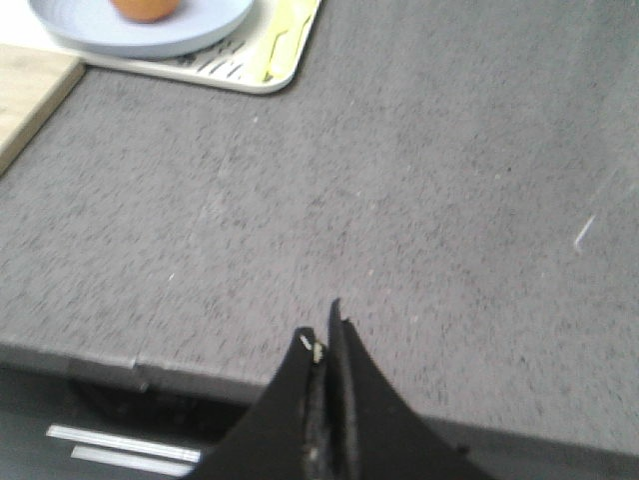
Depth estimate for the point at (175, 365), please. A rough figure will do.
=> approximately 294 millimetres
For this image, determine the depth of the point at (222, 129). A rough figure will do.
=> approximately 421 millimetres
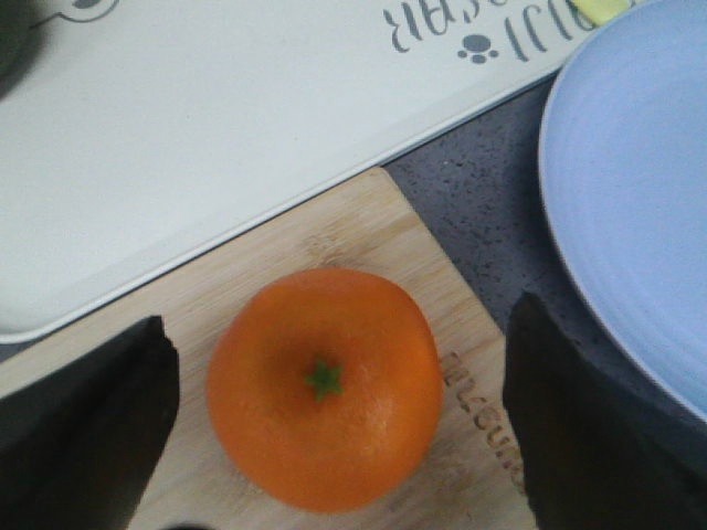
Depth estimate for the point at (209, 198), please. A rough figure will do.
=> approximately 247 millimetres
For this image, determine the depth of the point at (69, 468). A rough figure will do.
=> approximately 76 millimetres
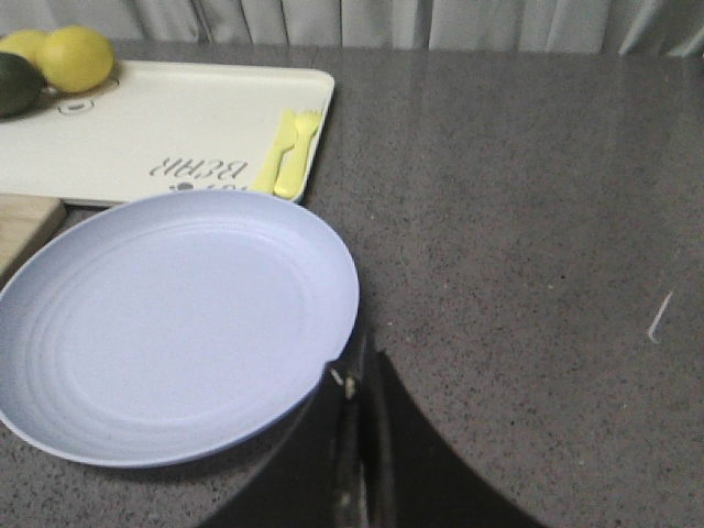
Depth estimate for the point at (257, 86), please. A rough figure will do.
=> approximately 613 millimetres
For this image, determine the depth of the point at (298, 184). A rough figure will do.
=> approximately 465 millimetres
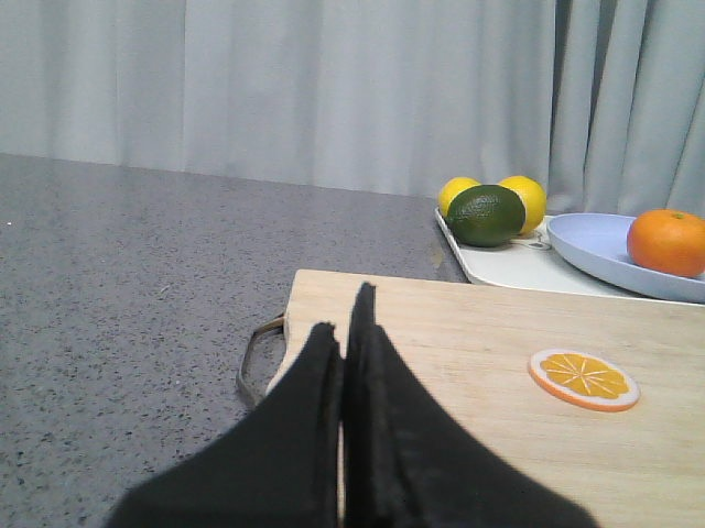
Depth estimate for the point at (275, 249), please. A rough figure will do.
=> approximately 504 millimetres
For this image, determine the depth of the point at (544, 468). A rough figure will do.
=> approximately 233 millimetres
